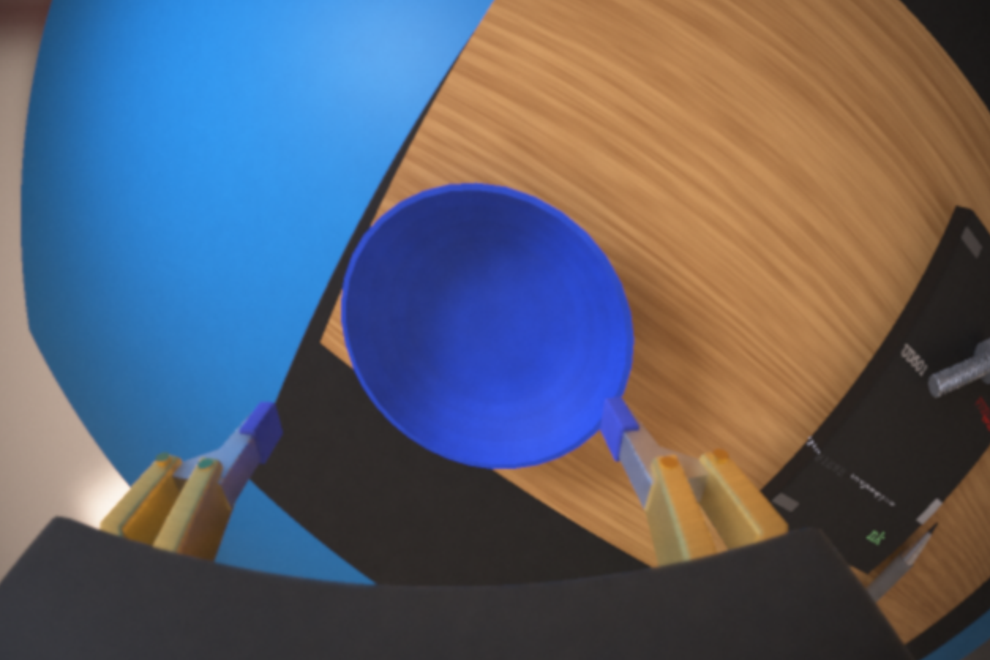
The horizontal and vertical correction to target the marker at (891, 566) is 325mm right and 164mm down.
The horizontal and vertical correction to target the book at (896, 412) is 236mm right and 26mm down.
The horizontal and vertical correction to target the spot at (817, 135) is 166mm right and 102mm up.
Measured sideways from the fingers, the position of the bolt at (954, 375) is 251mm right.
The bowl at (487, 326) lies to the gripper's right.
